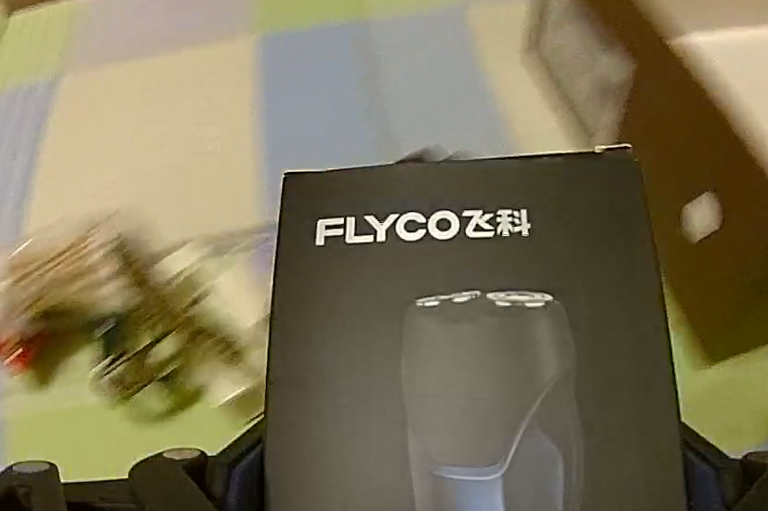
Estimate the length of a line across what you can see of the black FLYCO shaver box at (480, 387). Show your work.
Physical size ≈ 7.3 cm
Edge pixels: (266, 402), (672, 374)
Size in pixels = sqrt((672 - 266)^2 + (402 - 374)^2) = 407 px
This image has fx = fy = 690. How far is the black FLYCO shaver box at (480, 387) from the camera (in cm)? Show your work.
Distance from the camera = focal length * physical size / size in pixels = 690 * 7.3 / 407 = 12.4 cm
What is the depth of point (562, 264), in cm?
12.9
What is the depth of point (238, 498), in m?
0.106
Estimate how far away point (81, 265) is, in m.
0.286
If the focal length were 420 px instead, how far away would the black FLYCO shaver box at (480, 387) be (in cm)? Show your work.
Distance from the camera = focal length * physical size / size in pixels = 420 * 7.3 / 407 = 7.5 cm
